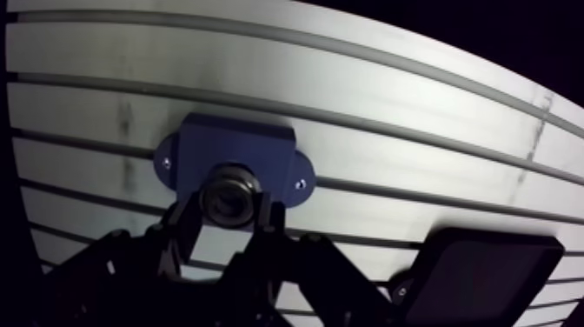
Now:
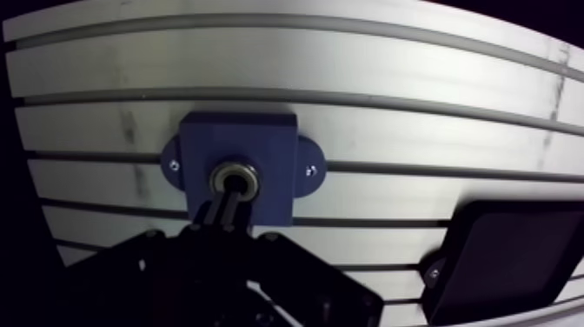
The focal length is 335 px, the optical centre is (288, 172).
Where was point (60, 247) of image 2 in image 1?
[34, 231]
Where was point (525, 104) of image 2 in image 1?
[505, 143]
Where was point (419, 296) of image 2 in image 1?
hidden
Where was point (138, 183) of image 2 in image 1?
[126, 176]
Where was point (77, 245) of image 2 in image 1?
[52, 231]
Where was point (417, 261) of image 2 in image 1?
[387, 279]
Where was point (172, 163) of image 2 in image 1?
[165, 161]
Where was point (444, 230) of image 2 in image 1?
[416, 252]
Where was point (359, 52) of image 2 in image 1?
[361, 77]
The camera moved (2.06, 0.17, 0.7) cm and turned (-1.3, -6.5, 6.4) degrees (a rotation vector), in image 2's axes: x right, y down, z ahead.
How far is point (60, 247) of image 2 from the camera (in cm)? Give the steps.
Match in image 1: (34, 231)
Lens distortion: too large to triangulate
Estimated depth ~ 28.6 cm
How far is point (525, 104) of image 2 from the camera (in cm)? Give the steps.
Match in image 1: (505, 143)
Lens distortion: too large to triangulate
Estimated depth ~ 21.4 cm
